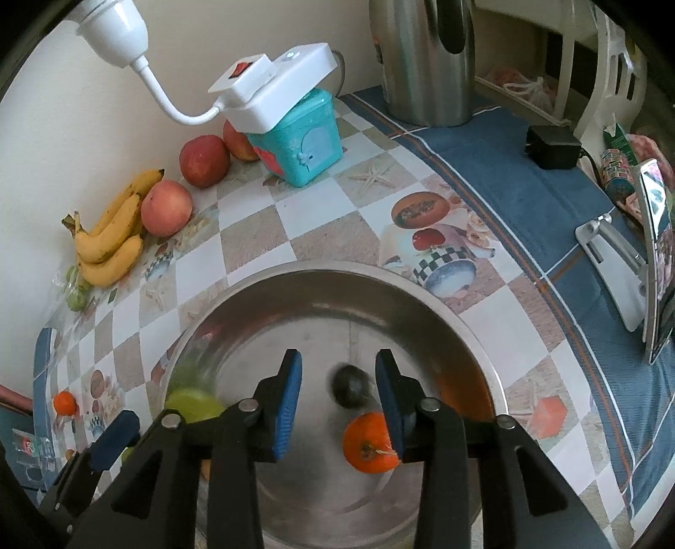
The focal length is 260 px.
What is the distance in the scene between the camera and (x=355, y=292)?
168 millimetres

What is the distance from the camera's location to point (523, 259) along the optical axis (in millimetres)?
164

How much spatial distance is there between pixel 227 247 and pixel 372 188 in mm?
152

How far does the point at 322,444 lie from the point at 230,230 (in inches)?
8.52

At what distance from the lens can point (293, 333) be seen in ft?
0.60

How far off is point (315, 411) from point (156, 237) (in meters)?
0.32

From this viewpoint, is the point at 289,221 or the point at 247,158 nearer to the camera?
the point at 289,221

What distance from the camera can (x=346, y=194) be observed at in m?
0.23

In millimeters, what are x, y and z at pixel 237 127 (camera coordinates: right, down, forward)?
(-85, -140, 179)

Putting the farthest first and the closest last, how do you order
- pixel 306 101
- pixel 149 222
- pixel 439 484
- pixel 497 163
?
pixel 149 222
pixel 497 163
pixel 306 101
pixel 439 484

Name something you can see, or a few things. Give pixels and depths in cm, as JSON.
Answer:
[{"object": "orange fruit", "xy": [368, 444], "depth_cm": 11.5}, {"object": "dark fruit", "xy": [351, 385], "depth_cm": 16.0}]

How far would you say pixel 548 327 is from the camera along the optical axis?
13.8cm

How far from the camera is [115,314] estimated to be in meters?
0.25

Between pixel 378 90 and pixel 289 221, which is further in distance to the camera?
pixel 378 90

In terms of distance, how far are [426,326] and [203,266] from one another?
0.699 ft

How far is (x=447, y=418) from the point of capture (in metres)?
0.07

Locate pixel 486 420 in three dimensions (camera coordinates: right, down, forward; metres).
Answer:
(0.081, 0.070, 0.110)

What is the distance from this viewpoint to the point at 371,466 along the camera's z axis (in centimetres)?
11.2
